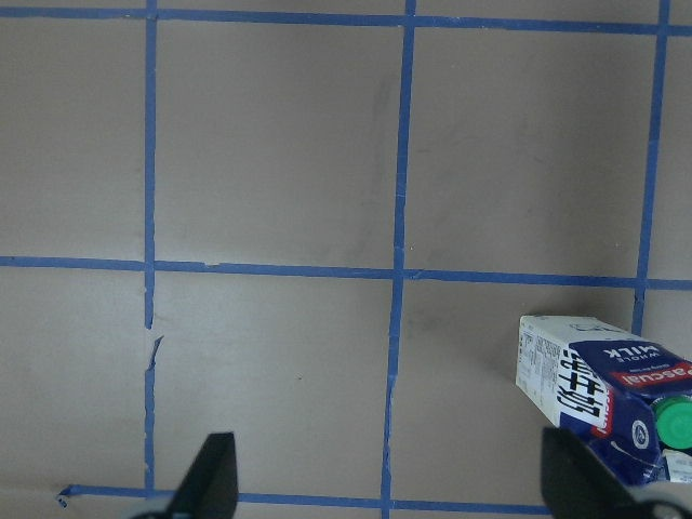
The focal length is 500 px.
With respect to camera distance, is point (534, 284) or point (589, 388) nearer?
point (589, 388)

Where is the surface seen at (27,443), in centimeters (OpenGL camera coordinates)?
(-33.7, -19.5, -51.5)

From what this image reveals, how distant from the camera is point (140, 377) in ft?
1.661

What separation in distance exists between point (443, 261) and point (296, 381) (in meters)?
0.190

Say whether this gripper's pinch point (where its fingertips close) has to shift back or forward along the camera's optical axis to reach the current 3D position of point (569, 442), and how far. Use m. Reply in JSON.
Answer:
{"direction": "back", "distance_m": 0.027}

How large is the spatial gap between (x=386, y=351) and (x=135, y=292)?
0.257 meters

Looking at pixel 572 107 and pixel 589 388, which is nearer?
pixel 589 388

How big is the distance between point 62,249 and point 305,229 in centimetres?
24.3

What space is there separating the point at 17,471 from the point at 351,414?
356 mm

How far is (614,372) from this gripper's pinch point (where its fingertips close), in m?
0.248

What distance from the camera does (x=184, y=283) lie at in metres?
0.496

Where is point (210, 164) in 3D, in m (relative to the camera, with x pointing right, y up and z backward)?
(-0.138, 0.088, -0.484)

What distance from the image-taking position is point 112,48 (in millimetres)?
474

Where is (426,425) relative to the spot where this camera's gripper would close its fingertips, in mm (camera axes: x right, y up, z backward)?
(64, -112, -348)

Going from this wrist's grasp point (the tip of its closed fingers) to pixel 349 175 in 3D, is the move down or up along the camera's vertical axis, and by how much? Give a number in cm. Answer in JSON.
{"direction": "up", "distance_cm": 13.8}

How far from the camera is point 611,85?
471mm

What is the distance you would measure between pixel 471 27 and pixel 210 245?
32.5 cm

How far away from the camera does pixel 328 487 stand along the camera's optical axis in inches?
20.28

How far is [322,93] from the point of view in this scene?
0.475 metres

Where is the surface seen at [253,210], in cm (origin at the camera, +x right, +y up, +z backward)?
(-9.6, 4.5, -48.8)

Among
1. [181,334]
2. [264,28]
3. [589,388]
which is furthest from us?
[181,334]

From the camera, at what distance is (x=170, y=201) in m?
0.488

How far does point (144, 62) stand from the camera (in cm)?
47.5

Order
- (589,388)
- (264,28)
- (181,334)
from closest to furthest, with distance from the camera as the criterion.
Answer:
(589,388), (264,28), (181,334)

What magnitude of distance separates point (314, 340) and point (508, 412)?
0.689 feet

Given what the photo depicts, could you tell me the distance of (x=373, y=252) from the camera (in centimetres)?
49.1

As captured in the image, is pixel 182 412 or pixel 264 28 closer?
pixel 264 28
